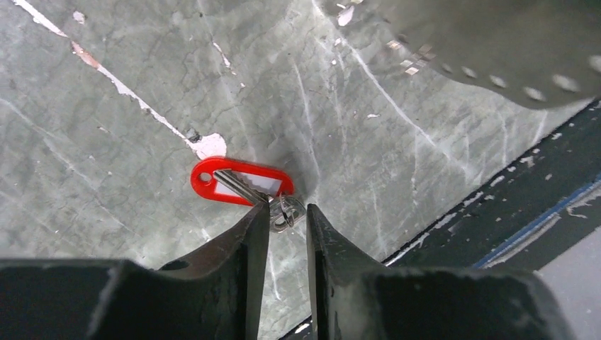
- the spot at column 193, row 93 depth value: 4.8 inches
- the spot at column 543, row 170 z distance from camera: 7.7 inches
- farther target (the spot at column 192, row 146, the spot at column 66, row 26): The spot at column 192, row 146
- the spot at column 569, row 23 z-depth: 5.9 inches
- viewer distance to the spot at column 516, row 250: 8.7 inches
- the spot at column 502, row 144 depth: 7.0 inches
